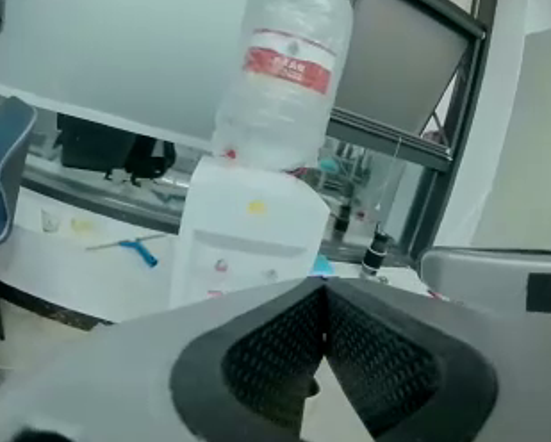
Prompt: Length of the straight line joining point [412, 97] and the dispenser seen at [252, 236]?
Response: Roughly 123.6 centimeters in a straight line.

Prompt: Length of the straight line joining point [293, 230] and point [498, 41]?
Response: Roughly 158.3 centimeters in a straight line.

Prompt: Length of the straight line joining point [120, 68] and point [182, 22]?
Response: Roughly 33.9 centimeters in a straight line.

